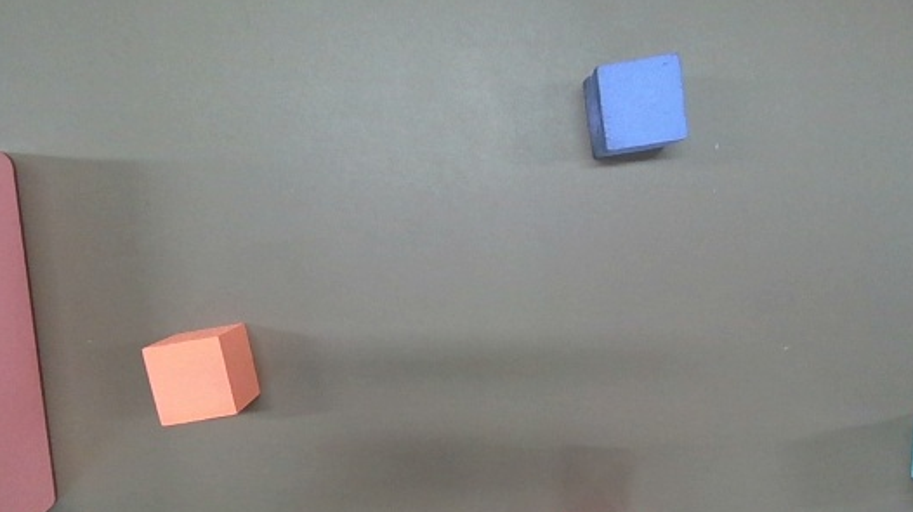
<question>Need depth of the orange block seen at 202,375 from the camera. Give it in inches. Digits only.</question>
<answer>19.9</answer>
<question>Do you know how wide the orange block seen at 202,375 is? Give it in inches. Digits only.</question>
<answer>3.1</answer>
